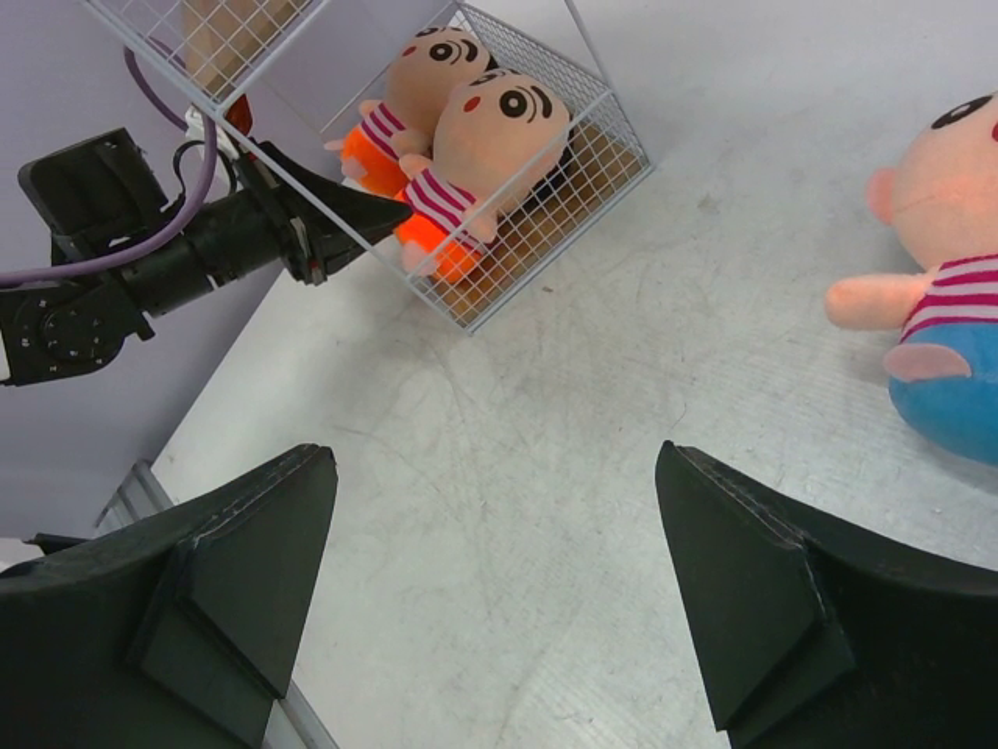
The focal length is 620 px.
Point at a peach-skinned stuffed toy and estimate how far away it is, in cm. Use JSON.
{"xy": [445, 58], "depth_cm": 53.5}
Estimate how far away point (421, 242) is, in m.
0.466
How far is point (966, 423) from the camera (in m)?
0.239
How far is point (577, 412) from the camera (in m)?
0.407
